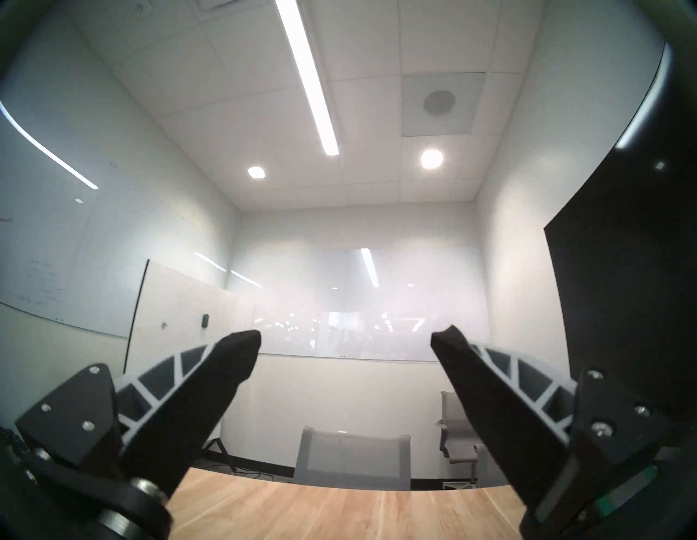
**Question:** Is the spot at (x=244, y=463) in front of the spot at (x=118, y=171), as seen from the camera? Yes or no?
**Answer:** no

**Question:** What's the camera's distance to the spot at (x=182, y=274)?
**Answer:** About 2.20 m.

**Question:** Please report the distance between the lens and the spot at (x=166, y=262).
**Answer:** 2.35 m from the camera.

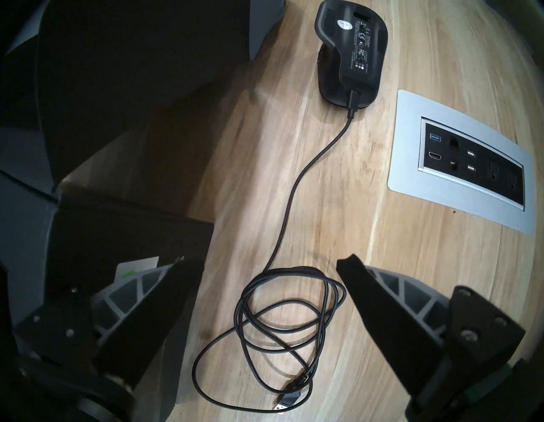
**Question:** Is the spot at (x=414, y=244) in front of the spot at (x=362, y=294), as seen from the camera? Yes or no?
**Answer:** no

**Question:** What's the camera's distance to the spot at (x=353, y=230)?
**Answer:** About 0.19 m.

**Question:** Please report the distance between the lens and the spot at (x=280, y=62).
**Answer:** 0.22 m from the camera.

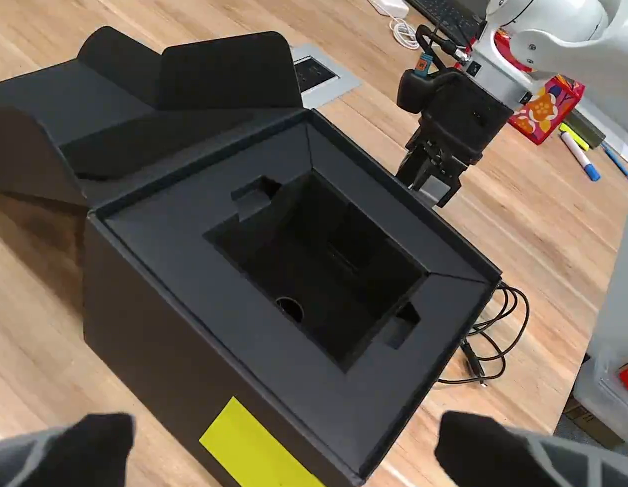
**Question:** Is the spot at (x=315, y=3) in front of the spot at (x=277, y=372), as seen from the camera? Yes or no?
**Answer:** no

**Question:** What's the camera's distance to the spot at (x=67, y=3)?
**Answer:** About 0.65 m.

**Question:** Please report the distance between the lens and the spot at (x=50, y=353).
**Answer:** 0.35 m from the camera.

